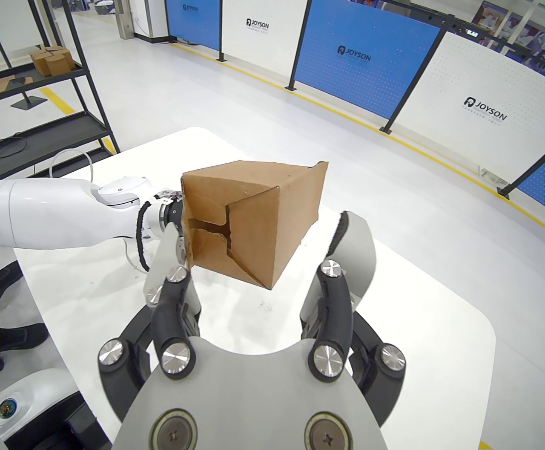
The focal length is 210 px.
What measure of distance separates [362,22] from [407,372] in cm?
298.9

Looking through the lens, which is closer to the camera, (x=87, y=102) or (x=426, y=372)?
(x=426, y=372)

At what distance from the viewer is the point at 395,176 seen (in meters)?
1.84

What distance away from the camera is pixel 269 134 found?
6.685 ft

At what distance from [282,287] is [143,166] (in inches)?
19.16

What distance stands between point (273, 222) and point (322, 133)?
7.739 feet

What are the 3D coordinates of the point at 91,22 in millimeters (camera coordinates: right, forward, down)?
(-3359, 3868, -4166)

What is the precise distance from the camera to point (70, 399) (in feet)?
1.74

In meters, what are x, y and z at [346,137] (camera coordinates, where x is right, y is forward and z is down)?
(1.011, 2.183, -0.931)

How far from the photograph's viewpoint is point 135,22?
11.766ft

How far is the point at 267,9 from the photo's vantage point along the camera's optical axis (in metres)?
2.48

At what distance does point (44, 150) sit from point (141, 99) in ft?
5.07

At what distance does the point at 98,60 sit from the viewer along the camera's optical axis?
2.91 metres

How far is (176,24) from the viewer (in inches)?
139.21

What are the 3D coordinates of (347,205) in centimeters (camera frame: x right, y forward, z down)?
(70.9, 154.6, -12.5)

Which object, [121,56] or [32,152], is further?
[121,56]

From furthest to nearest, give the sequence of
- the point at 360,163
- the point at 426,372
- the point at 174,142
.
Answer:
1. the point at 360,163
2. the point at 174,142
3. the point at 426,372

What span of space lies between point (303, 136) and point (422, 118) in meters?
1.38

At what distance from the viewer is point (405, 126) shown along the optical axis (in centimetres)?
221.6

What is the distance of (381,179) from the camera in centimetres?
179.3

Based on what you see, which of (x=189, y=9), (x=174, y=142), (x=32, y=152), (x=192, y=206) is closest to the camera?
(x=192, y=206)

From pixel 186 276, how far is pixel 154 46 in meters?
5.03
